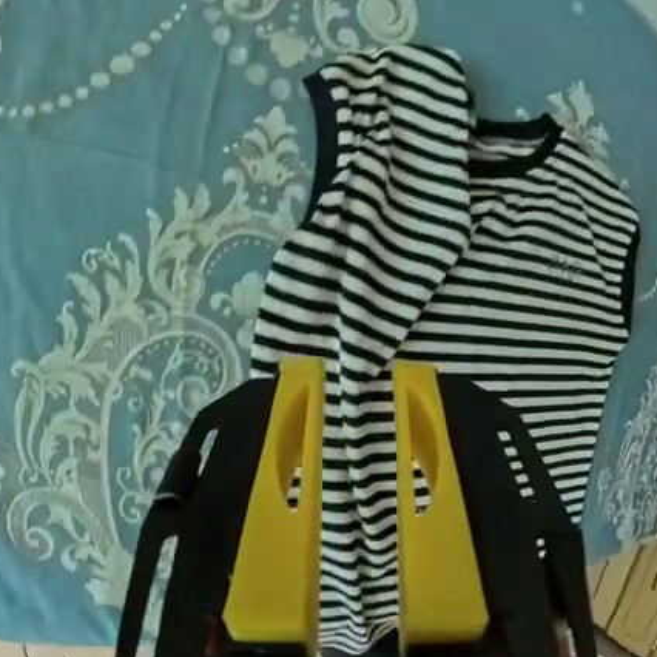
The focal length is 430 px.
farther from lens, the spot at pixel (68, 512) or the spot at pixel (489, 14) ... The spot at pixel (489, 14)
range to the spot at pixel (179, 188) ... 27.7 cm
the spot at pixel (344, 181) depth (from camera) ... 30.1 cm
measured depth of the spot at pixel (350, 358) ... 31.1 cm
